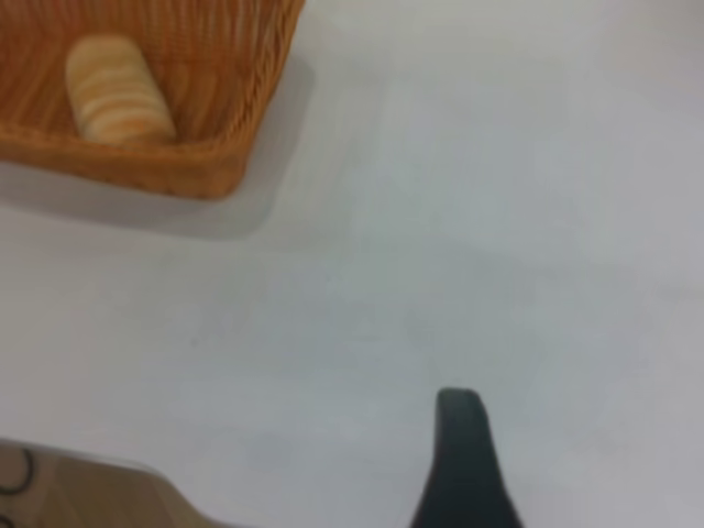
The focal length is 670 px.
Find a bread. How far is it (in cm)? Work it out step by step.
Pixel: (116, 88)
Edge pixels: (71, 105), (155, 82)
Span in the image = √((155 − 71)² + (105 − 82)²) = 87 px
Actual span ≈ 6.6 cm
Distance = focal length × actual span / span in the image = 670 × 6.6 / 87 = 50.8 cm
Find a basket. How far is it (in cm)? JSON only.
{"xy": [165, 165], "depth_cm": 46.2}
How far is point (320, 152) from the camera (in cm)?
55.8
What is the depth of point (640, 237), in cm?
52.3
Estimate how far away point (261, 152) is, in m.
0.556
